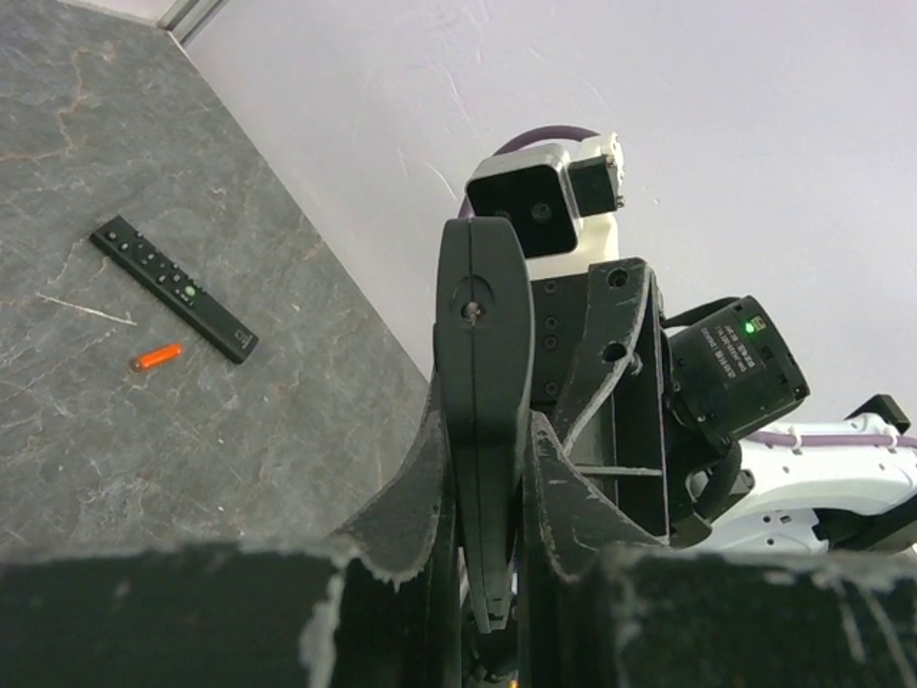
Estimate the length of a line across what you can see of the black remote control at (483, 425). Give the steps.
Physical size ≈ 1.3 cm
Opposite edges: (446, 425), (527, 425)
Apparent size = 527 - 446 = 81 px
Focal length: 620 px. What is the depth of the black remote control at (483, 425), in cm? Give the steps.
Depth = focal length · physical size / apparent size = 620 · 1.3 / 81 = 10.0 cm
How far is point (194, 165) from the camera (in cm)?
64.5
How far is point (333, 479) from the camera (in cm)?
56.5
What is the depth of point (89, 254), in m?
0.472
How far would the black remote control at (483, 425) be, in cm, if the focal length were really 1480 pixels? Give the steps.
Depth = focal length · physical size / apparent size = 1480 · 1.3 / 81 = 23.8 cm
